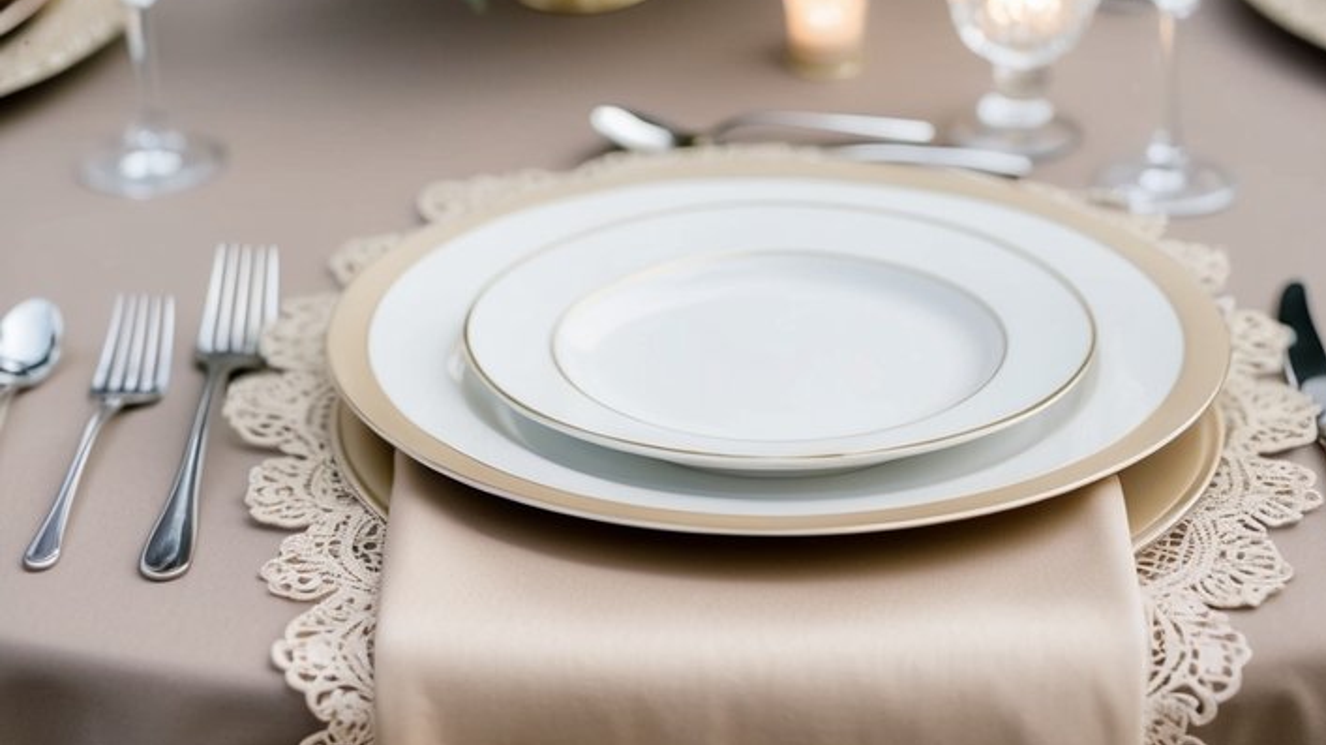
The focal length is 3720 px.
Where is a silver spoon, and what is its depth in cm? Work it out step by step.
Pixel: (753, 121)
Edges: (589, 121), (931, 126)
Span in the image = sqrt((931 - 589)**2 + (126 - 121)**2) = 342 px
True span ~ 13.9 cm
Depth = focal length * true span / span in the image = 3720 * 13.9 / 342 = 151.2 cm
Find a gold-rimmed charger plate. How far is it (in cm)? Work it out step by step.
Pixel: (863, 500)
Edges: (329, 363), (1225, 363)
Span in the image = 1225 - 329 = 896 px
True span ~ 30.2 cm
Depth = focal length * true span / span in the image = 3720 * 30.2 / 896 = 125.4 cm
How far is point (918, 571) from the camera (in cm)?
118.4
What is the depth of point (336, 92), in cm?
157.5
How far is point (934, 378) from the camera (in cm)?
126.1
